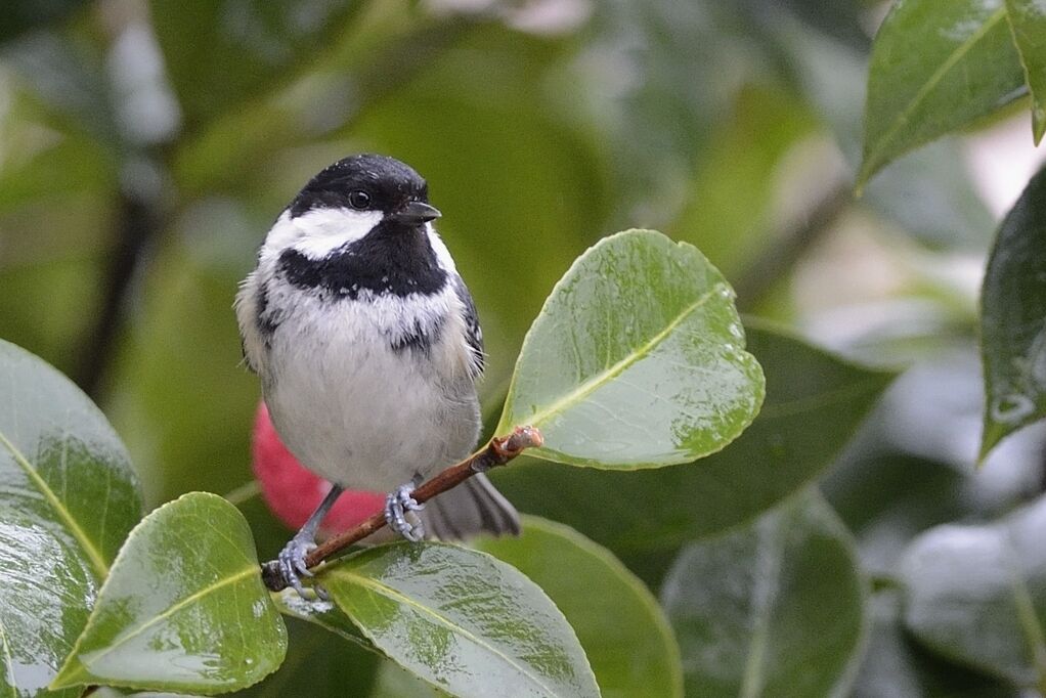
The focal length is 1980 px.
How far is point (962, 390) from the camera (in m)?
0.597
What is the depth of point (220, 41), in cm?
56.5
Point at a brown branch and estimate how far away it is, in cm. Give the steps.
Pixel: (421, 496)
Endpoints: (266, 582), (537, 431)
Size in pixels = sqrt((537 - 266)^2 + (582 - 431)^2) = 310 px
Actual size ≈ 5.6 cm
Distance from the camera = focal length * actual size / size in pixels = 1980 * 5.6 / 310 = 35.8 cm
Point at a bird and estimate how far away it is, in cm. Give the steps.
Pixel: (369, 352)
Endpoints: (329, 167), (413, 540)
Size in pixels = sqrt((413 - 329)^2 + (540 - 167)^2) = 382 px
Actual size ≈ 8.4 cm
Distance from the camera = focal length * actual size / size in pixels = 1980 * 8.4 / 382 = 43.5 cm
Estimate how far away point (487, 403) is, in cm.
45.6
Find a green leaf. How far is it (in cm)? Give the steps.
Pixel: (720, 478)
Endpoints: (522, 510), (889, 381)
Size in pixels = sqrt((889 - 522)^2 + (510 - 381)^2) = 389 px
Actual size ≈ 8.9 cm
Distance from the camera = focal length * actual size / size in pixels = 1980 * 8.9 / 389 = 45.3 cm
